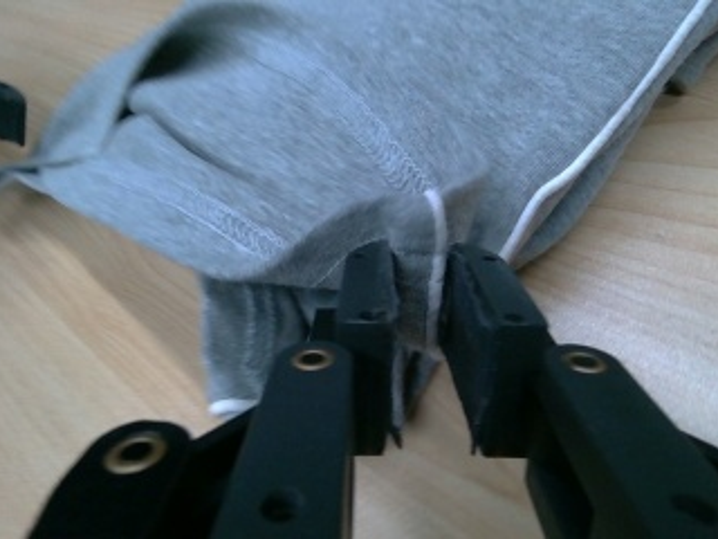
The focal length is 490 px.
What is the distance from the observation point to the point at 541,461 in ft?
0.24

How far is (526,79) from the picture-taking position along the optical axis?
14.0 cm

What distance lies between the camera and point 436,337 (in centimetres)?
9.9

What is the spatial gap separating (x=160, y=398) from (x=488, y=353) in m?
0.12

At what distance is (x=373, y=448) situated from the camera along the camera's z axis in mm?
79

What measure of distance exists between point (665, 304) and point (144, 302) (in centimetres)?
16.5

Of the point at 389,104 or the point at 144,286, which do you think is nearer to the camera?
the point at 389,104

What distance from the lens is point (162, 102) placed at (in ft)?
0.47

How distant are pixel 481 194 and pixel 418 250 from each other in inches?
1.22

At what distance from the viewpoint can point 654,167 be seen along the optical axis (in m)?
0.14

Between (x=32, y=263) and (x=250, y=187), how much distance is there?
0.449 feet

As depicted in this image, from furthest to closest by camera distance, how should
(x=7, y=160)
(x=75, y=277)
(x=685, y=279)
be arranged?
1. (x=7, y=160)
2. (x=75, y=277)
3. (x=685, y=279)

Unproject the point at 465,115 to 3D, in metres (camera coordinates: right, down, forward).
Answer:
(0.030, -0.043, 0.135)

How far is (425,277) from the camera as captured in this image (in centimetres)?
9.9

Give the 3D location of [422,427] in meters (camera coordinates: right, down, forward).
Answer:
(0.017, 0.041, 0.125)

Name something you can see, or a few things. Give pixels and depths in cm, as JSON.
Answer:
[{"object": "cloth", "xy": [411, 102], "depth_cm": 14.1}]

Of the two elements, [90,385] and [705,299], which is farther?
[90,385]

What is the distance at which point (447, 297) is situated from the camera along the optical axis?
96 millimetres
